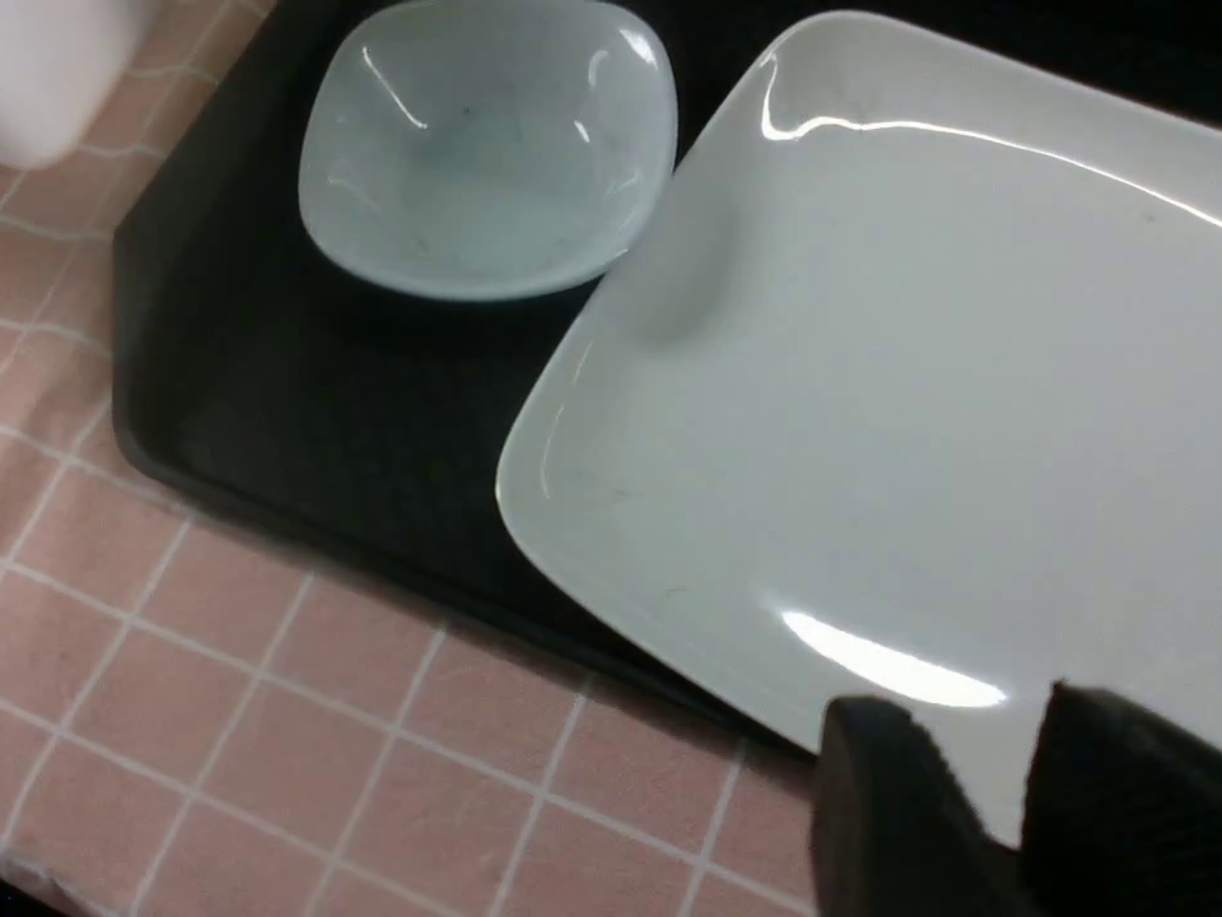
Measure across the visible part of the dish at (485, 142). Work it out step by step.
True span ≈ 12.9 cm
Edge pixels: (302, 151), (675, 151)
Span in pixels = 675 - 302 = 373 px
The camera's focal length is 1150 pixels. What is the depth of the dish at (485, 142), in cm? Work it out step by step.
Distance = focal length * true span / span in pixels = 1150 * 12.9 / 373 = 39.8 cm
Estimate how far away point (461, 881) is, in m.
0.33
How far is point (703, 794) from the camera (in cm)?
32.9
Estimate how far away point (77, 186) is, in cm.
44.1
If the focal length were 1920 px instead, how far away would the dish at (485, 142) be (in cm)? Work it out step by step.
Distance = focal length * true span / span in pixels = 1920 * 12.9 / 373 = 66.4 cm
